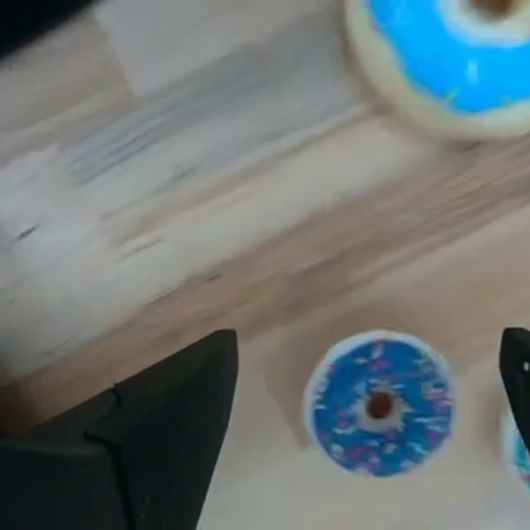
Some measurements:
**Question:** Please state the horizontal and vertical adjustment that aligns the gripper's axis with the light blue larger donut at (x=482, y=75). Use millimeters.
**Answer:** To center the light blue larger donut at (x=482, y=75) on the tool axis, the gripper moves 32 mm to the right and 61 mm up.

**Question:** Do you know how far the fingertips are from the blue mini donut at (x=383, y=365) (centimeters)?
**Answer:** roughly 4.5 cm

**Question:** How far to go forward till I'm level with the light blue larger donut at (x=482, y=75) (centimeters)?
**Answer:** The light blue larger donut at (x=482, y=75) is 4.7 cm ahead.

